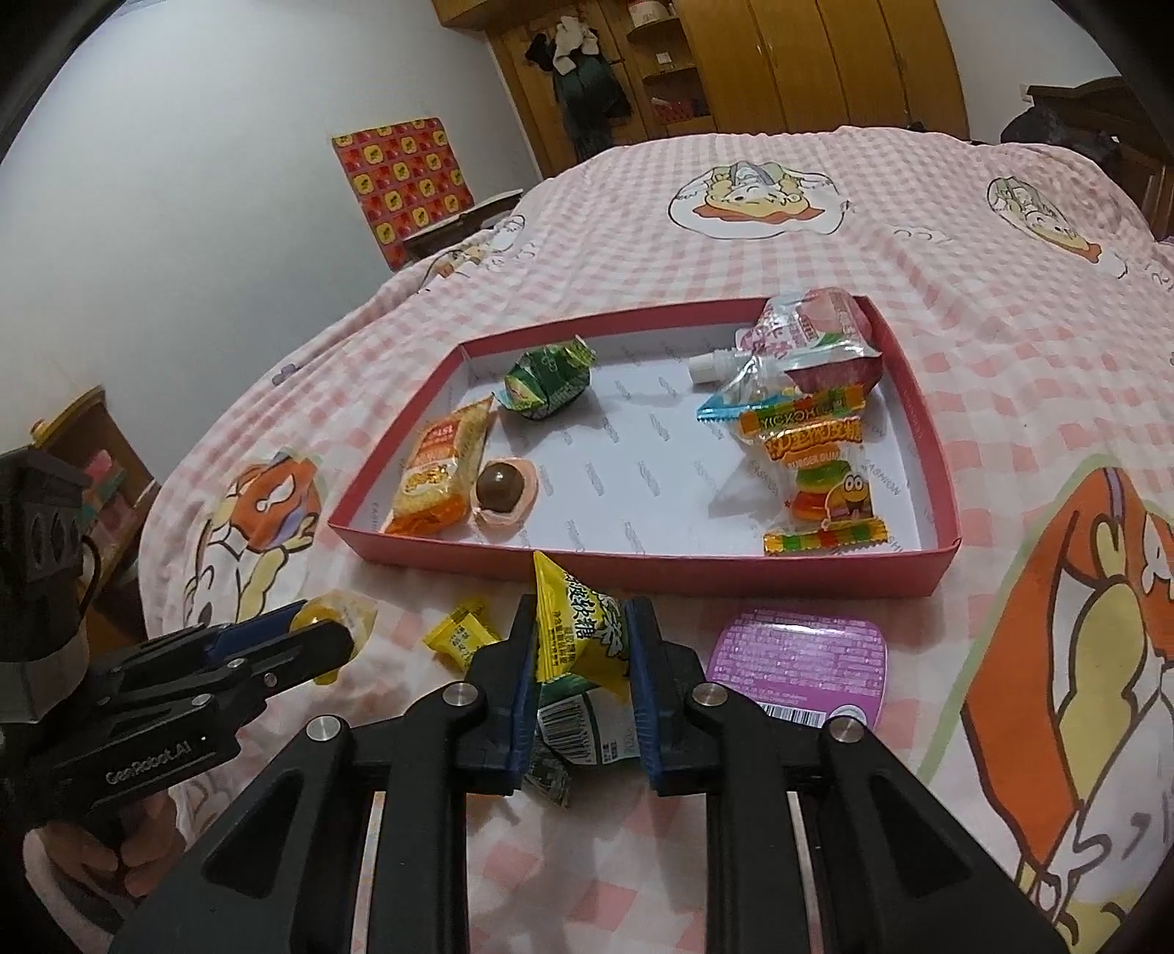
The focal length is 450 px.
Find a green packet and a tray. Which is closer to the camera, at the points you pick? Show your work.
Green packet: at (551, 375), depth: about 23.8 cm
Tray: at (661, 569), depth: about 14.4 cm
Depths: 14.4 < 23.8
Closer to the camera: tray
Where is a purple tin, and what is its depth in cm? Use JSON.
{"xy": [800, 661], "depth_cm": 11.9}
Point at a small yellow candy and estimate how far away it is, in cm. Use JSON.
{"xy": [459, 635], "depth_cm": 16.6}
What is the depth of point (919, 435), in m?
0.14
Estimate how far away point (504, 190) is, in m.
2.55
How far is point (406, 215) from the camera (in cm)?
183.9
